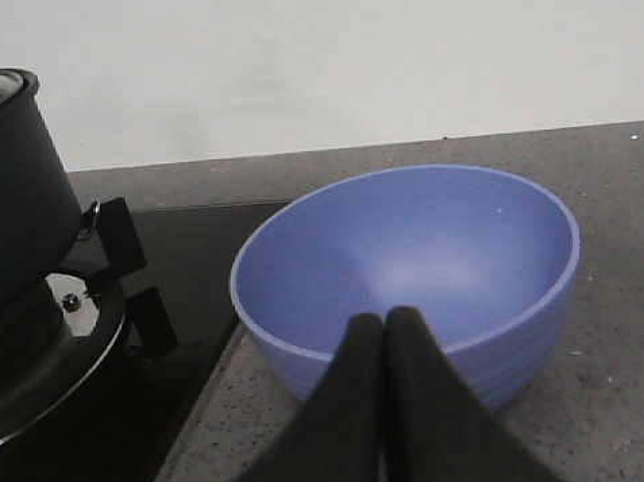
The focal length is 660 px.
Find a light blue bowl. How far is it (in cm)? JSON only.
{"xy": [470, 245], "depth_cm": 34.0}
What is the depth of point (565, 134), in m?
0.526
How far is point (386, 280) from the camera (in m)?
0.340
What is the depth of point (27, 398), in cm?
32.4
